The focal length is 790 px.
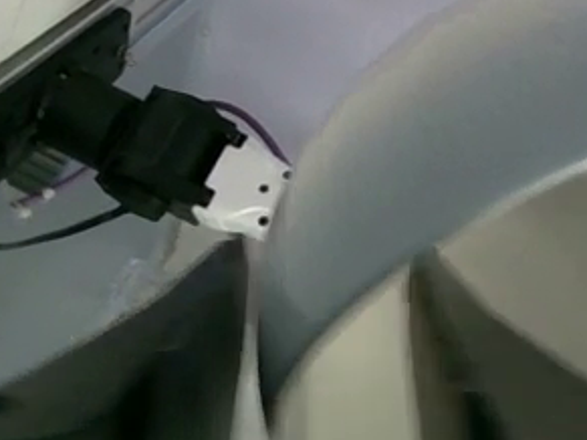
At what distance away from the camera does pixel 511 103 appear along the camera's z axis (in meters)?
0.101

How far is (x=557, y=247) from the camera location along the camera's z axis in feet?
0.582

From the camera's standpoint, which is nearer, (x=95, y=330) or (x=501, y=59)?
(x=501, y=59)

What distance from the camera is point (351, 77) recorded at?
2.730ft

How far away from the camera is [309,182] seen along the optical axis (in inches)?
5.10

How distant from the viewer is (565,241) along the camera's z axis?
0.580 feet

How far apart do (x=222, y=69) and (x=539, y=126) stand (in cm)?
82.5

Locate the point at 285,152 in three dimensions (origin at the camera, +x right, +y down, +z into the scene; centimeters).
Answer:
(-0.8, -8.1, 94.0)

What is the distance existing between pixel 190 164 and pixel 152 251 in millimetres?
568

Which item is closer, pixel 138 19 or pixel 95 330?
pixel 138 19

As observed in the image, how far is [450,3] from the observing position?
72.6cm

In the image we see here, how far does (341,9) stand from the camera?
2.567 feet

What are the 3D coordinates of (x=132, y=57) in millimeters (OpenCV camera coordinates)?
(-139, -141, 689)

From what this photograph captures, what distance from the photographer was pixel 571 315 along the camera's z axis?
0.175m

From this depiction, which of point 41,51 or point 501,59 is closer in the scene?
point 501,59

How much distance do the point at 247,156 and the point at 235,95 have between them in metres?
0.382

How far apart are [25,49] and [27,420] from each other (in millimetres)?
524

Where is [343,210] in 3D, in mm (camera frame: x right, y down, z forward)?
(7, -1, 116)

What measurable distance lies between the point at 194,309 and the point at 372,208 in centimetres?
2.8

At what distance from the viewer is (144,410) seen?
82 millimetres

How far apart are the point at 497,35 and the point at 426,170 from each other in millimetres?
24

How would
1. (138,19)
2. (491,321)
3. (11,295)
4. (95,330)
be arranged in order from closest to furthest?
1. (491,321)
2. (138,19)
3. (11,295)
4. (95,330)

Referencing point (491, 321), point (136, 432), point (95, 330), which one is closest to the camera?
point (136, 432)
